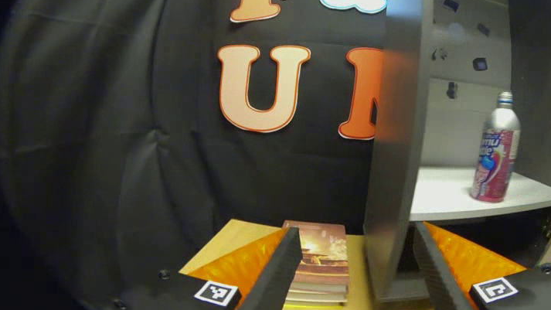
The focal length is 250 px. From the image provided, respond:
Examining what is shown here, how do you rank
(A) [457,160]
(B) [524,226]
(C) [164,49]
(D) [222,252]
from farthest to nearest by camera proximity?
(C) [164,49]
(D) [222,252]
(A) [457,160]
(B) [524,226]

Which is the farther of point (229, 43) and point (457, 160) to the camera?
point (229, 43)

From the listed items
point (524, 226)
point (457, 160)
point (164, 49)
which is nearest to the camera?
point (524, 226)

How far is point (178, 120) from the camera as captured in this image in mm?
817

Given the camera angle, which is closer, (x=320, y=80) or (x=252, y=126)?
(x=320, y=80)

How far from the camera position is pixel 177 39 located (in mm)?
745

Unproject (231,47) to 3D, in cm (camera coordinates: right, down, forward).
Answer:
(-16.3, -37.6, 72.3)

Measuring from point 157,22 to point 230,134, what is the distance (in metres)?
0.56

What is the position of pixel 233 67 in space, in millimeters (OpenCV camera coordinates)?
(-146, -302, 736)

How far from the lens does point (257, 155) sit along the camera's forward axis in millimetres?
783

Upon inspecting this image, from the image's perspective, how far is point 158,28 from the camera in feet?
2.42

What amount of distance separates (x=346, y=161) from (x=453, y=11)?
56.5cm

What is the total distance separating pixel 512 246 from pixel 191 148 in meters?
1.01

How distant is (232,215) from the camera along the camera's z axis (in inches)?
35.44

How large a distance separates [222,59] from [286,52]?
215 millimetres

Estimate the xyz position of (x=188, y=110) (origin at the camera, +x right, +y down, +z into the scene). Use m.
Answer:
(-0.314, -0.161, 0.822)

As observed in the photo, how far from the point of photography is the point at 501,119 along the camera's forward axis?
0.24 metres

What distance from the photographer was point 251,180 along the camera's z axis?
0.82 metres

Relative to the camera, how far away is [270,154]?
763 mm

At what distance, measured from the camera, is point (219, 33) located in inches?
28.66

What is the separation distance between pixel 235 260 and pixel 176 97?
802mm

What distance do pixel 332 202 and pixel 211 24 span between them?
78.3 cm
